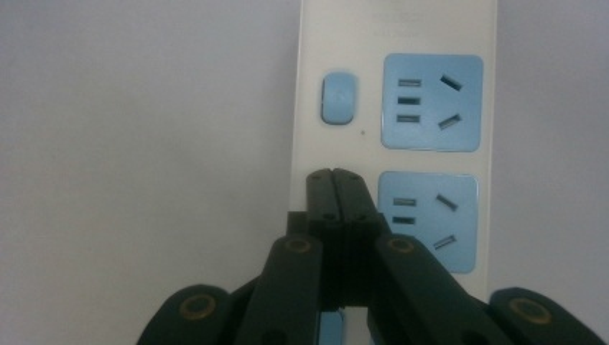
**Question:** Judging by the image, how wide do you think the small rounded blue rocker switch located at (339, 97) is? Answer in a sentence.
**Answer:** The real-world width of the small rounded blue rocker switch located at (339, 97) is close to 1.2 centimeters.

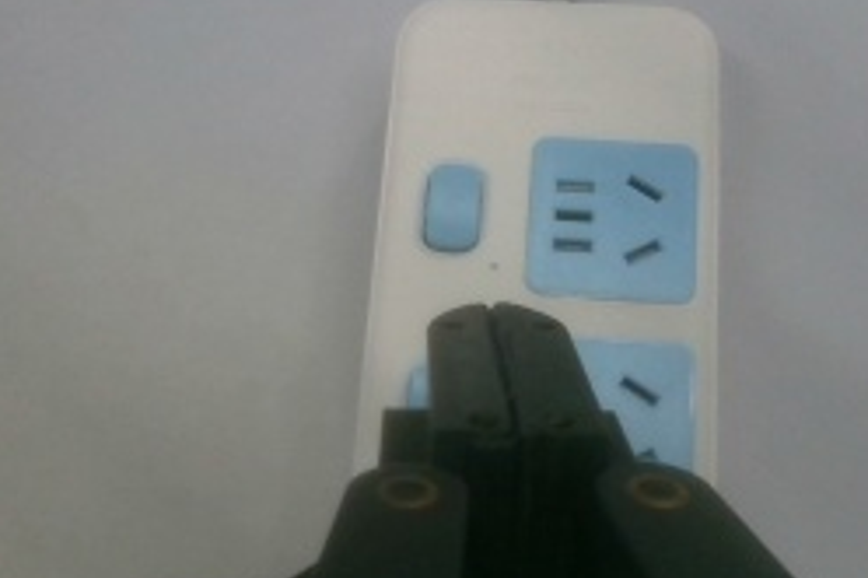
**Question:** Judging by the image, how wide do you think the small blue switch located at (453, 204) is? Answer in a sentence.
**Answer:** The real-world width of the small blue switch located at (453, 204) is close to 1.2 centimeters.

